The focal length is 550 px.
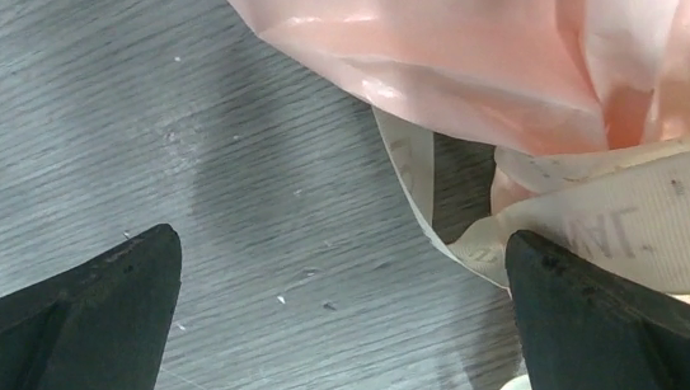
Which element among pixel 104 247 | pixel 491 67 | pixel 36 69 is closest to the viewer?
pixel 491 67

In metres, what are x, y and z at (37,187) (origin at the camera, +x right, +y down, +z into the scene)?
(-0.090, -0.002, 0.160)

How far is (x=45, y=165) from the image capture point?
0.517 ft

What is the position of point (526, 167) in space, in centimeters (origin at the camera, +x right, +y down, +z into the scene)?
(4.2, -0.7, 12.6)

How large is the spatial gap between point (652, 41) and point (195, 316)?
14.7cm

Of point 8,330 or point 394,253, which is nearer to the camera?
point 8,330

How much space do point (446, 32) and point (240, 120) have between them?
61 millimetres

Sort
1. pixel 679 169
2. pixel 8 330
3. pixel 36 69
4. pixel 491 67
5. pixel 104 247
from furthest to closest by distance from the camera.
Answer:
pixel 104 247
pixel 36 69
pixel 491 67
pixel 679 169
pixel 8 330

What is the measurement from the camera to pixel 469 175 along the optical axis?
0.15m

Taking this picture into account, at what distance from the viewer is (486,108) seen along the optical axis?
12.3 cm

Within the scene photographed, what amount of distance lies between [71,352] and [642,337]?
0.296 ft

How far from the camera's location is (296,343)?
0.18 metres

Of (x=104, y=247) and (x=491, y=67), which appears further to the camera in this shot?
(x=104, y=247)

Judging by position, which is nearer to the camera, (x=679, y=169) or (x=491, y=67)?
(x=679, y=169)

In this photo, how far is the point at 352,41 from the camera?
0.406 feet

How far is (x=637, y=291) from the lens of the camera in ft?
0.32

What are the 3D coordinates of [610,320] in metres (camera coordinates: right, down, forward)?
(0.044, 0.021, 0.090)

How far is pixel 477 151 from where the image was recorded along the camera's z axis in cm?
15.2

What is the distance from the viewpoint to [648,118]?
11.6 cm

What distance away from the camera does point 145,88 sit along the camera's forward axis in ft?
0.48

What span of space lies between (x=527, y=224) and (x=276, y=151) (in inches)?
2.74

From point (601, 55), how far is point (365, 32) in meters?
0.05
